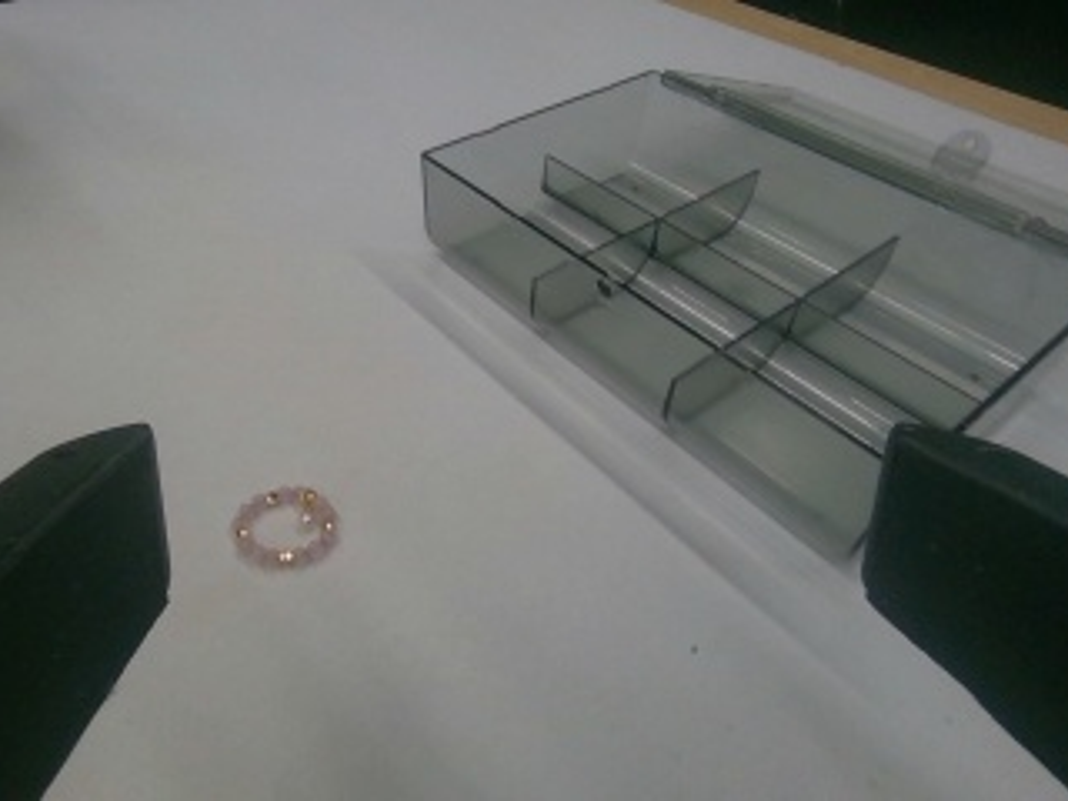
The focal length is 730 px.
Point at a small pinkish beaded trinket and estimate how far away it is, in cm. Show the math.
Position in the image: (302, 498)
Endpoints: (231, 527), (335, 527)
Span in pixels = 335 - 231 = 104 px
Physical span ≈ 2.8 cm
Depth = focal length × physical span / span in pixels = 730 × 2.8 / 104 = 19.7 cm
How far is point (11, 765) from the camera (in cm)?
6.1
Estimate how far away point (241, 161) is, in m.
0.343
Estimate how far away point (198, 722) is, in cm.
16.3
